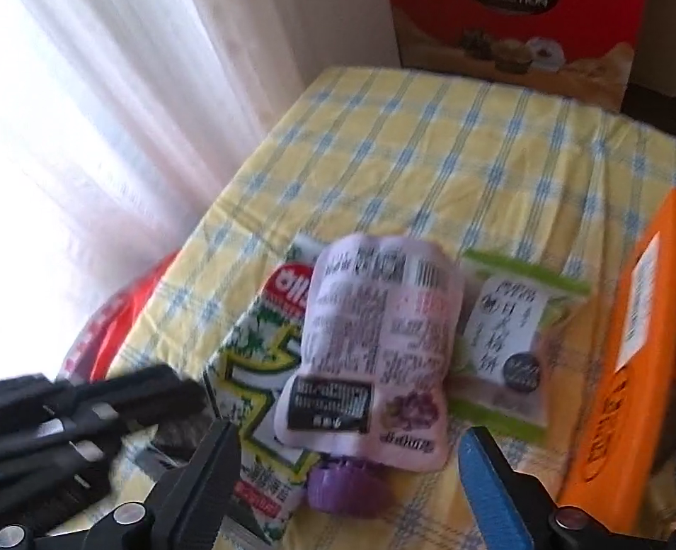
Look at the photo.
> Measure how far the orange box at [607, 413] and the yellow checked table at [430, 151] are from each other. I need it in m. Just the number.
0.179
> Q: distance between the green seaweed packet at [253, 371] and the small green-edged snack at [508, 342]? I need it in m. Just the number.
0.109
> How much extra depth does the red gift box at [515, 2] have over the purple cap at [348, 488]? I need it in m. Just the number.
0.252
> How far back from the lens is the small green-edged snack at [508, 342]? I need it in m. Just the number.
0.163
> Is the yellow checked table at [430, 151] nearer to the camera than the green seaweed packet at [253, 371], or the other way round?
green seaweed packet
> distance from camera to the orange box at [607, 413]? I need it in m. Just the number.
0.125
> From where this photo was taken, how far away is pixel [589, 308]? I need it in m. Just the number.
0.178
